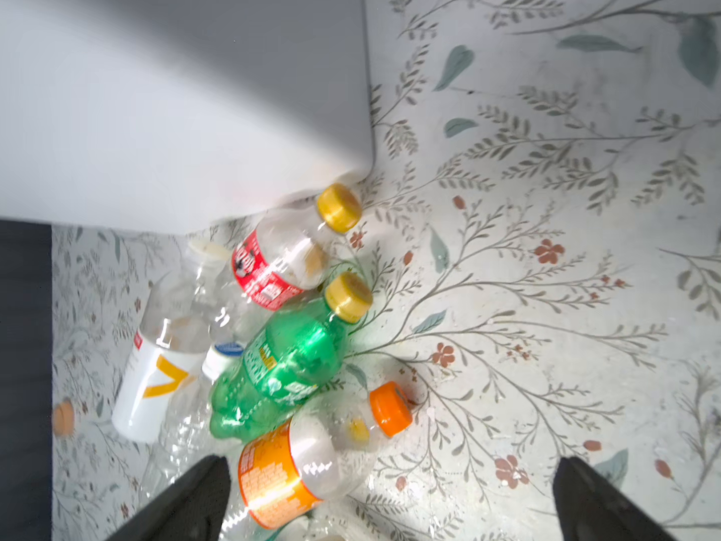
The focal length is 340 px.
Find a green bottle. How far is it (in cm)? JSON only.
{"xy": [294, 355], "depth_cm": 22.2}
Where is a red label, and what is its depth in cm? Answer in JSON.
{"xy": [266, 288], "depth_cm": 23.9}
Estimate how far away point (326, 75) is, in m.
0.212
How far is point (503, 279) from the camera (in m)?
0.211
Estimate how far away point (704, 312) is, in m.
0.164
